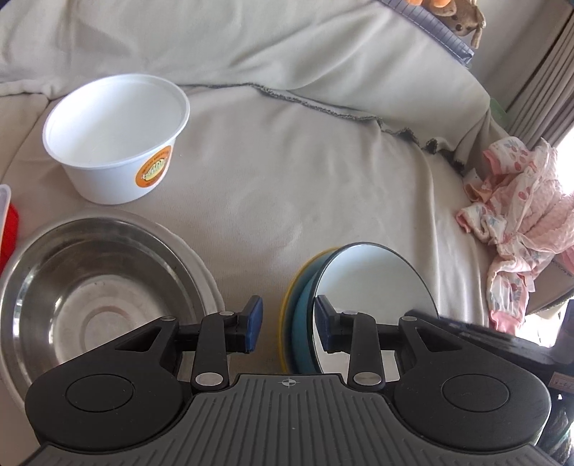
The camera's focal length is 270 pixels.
Depth difference? point (461,249) vs. the white dish at (201,272).
(A) 0.372 m
(B) 0.253 m
B

From where the camera stands, is the cloth-covered couch seat at (323,161) or the shallow steel bowl at (90,287) closer?
(A) the cloth-covered couch seat
(B) the shallow steel bowl
B

the upright empty white plastic bowl at (115,136) further than 0.18 m from cam
(A) Yes
(B) No
A

Report the point-to-point distance between point (205,257) and the shallow steel bowl at (90,287).
(A) 0.052 m
(B) 0.110 m
B

Depth reading at point (300,203)?
(A) 1.522 m
(B) 0.322 m
(C) 0.148 m
(D) 0.700 m
B

What's the z-distance of point (279,84) from the camera?
(A) 0.956 m
(B) 0.657 m
(C) 0.451 m
C

Report the point-to-point distance between the cloth-covered couch seat at (323,161) and point (468,170).
(A) 0.582 m
(B) 1.017 m
A

